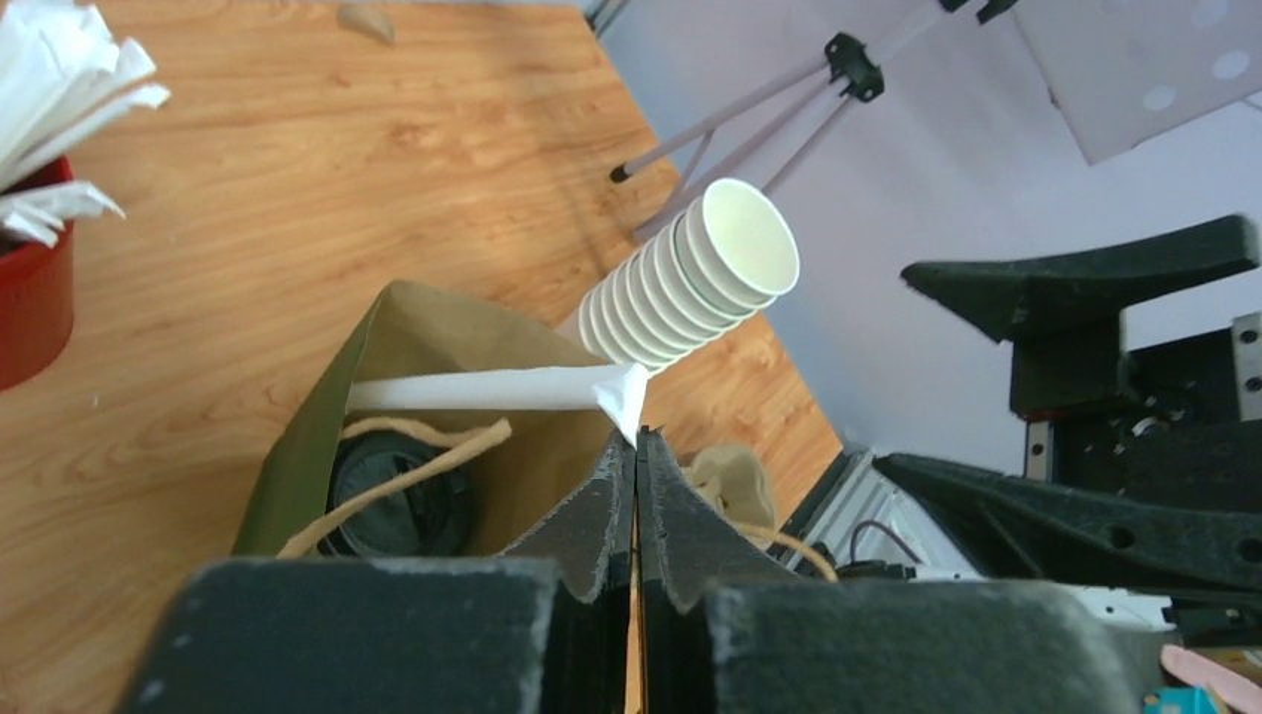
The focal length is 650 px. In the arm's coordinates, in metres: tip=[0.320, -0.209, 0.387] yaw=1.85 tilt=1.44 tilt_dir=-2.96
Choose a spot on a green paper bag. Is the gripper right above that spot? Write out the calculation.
Green paper bag: at (432, 330)
Going straight down, the gripper lands at: (289, 620)
Gap right in the picture: about -0.015 m (as if seen from straight overhead; perspective puts the point's pixel right of the landing spot)
Gap up in the picture: about 0.091 m
Picture right, in the arm's axes = (cos(yaw), sin(yaw)) = (cos(1.85), sin(1.85)) = (-0.276, 0.961)
Picture up, in the arm's axes = (-sin(yaw), cos(yaw)) = (-0.961, -0.276)
Move = gap right * picture right + gap up * picture up = -0.015 * (-0.276, 0.961) + 0.091 * (-0.961, -0.276) = (-0.083, -0.040) m
Target = tip + move = (0.320, -0.209) + (-0.083, -0.040) = (0.237, -0.249) m
Length of the move = sqrt((-0.083)^2 + (-0.040)^2) = 0.092 m
Lined up (within 0.02 m)? 0.092 >= 0.02, so no
